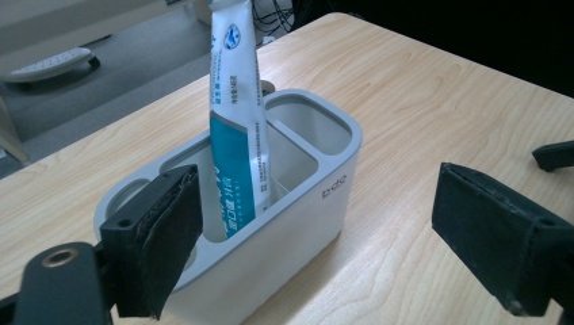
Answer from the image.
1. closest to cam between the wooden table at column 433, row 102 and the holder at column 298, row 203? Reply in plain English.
Between the holder at column 298, row 203 and the wooden table at column 433, row 102, the nearer to the camera turns out to be the holder.
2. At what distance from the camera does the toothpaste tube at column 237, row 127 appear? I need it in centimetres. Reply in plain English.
The toothpaste tube at column 237, row 127 has a depth from the camera of 16.4 centimetres.
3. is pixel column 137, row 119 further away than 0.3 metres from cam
yes
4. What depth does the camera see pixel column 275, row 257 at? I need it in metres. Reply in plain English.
In this image, the depth of pixel column 275, row 257 is roughly 0.179 metres.
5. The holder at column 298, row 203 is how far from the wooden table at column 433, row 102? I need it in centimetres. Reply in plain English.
The wooden table at column 433, row 102 and the holder at column 298, row 203 sit about 28.3 centimetres from each other.
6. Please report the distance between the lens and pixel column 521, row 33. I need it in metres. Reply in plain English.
The z-distance from the camera to pixel column 521, row 33 is 0.762 metres.
